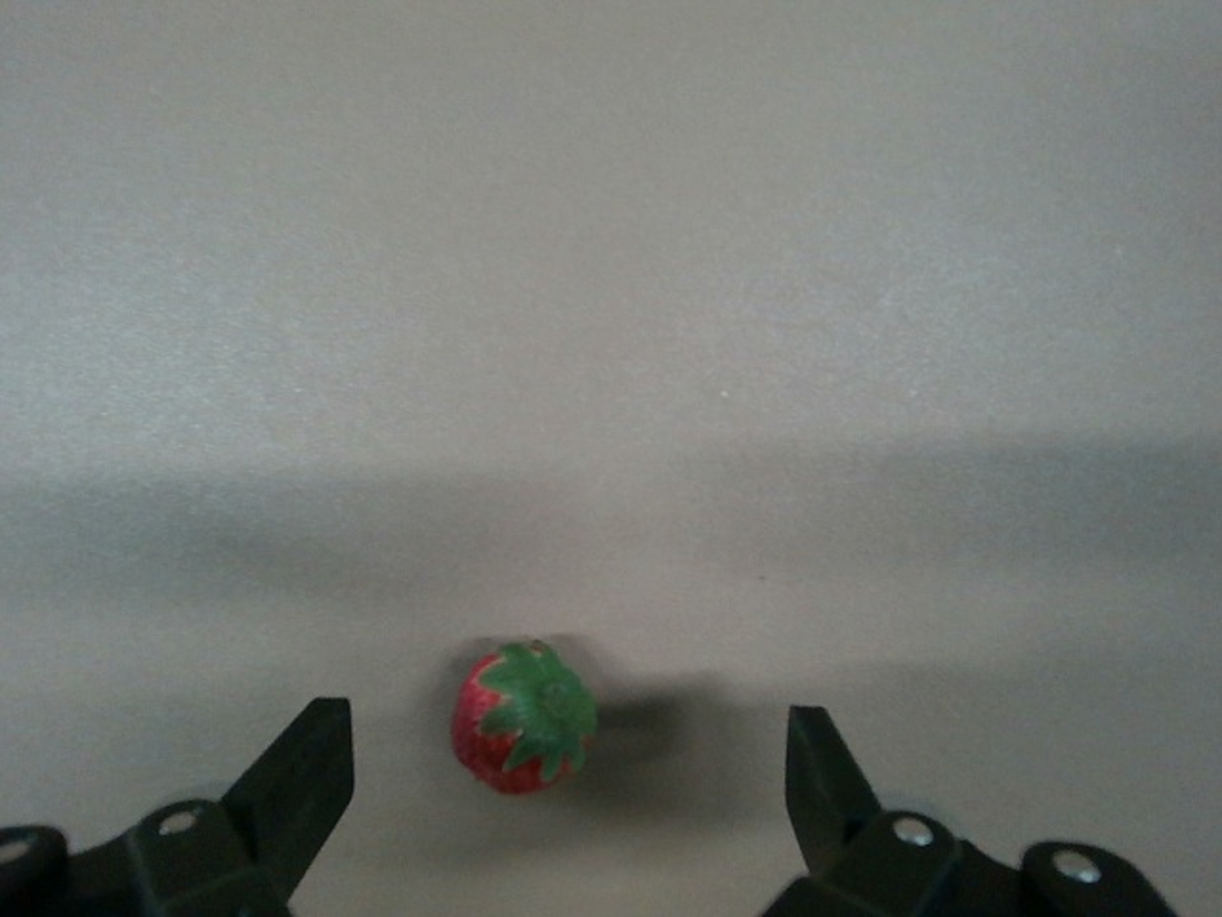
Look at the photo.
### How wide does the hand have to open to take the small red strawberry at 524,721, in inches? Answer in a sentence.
Width-wise, the small red strawberry at 524,721 comes in at 1.1 inches.

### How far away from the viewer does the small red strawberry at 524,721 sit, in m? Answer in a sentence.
Seen from the camera, the small red strawberry at 524,721 lies at a depth of 0.151 metres.

